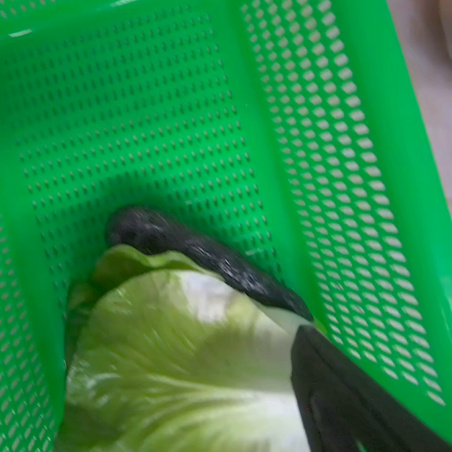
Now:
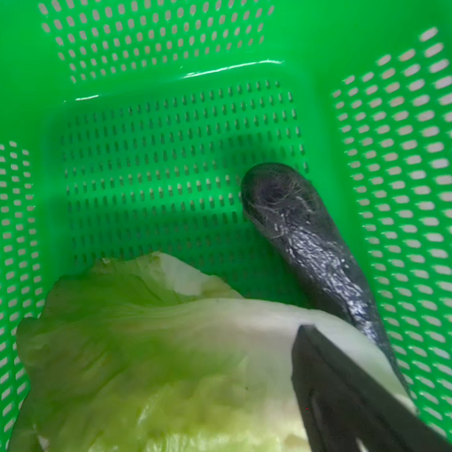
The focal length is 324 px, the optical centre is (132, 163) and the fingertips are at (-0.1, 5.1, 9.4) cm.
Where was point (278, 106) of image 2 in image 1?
[199, 29]
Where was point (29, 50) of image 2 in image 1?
out of view
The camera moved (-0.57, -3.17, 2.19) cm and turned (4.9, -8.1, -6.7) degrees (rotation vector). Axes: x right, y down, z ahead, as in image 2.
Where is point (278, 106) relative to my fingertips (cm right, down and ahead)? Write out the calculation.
Match in image 1: (199, 29)
Lens distortion: small, but non-square pixels can throw off triangulation
Depth ≈ 22.5 cm
Right of the camera ≈ 10.1 cm
Down from the camera ≈ -3.7 cm
Offset = (right, down, depth) - fingertips = (10.1, -3.7, 22.5) - (-0.1, 5.1, 9.4) = (10.2, -8.8, 13.1) cm
Between the fingers? no
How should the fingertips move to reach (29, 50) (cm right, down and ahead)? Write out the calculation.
Match in image 1: out of view, so can't triangulate
Depth ≈ 18.9 cm
Right of the camera ≈ -6.0 cm
Down from the camera ≈ -6.2 cm
Offset = (right, down, depth) - fingertips = (-6.0, -6.2, 18.9) - (-0.1, 5.1, 9.4) = (-5.9, -11.3, 9.5) cm
Between the fingers? no
